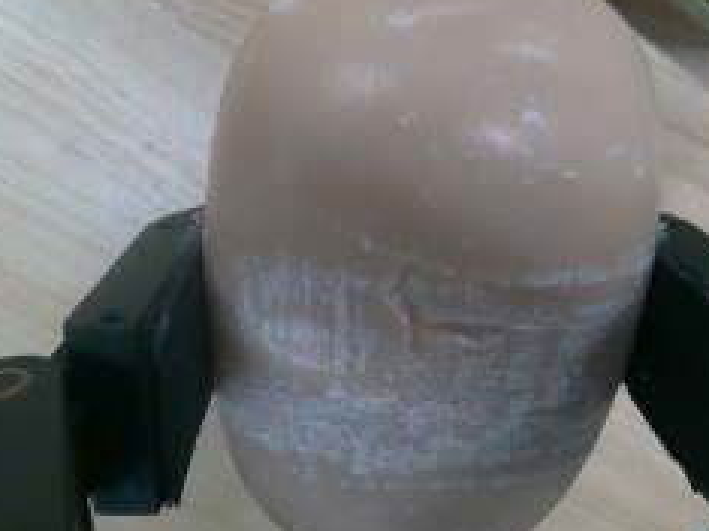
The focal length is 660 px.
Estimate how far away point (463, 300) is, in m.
0.070
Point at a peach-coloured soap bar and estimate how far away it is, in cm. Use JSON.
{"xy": [432, 221], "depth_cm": 6.6}
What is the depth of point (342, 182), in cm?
6.6
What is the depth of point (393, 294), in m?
0.070
